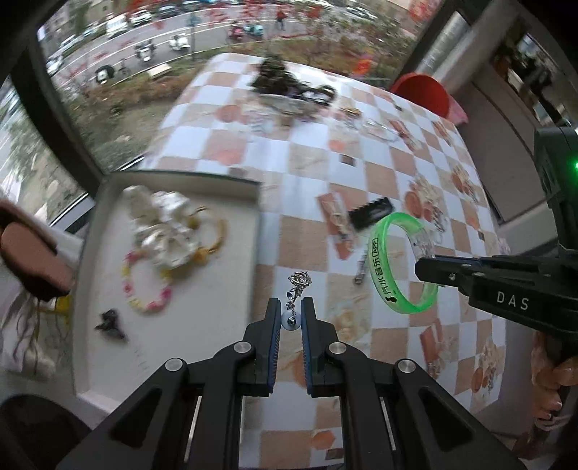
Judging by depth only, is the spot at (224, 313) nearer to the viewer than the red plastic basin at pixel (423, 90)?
yes
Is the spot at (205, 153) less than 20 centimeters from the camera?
no
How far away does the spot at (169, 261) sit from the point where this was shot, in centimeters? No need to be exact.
20 centimeters
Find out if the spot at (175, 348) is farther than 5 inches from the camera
yes
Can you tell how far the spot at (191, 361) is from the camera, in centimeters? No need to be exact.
20 centimeters
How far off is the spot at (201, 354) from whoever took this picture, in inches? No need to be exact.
8 inches
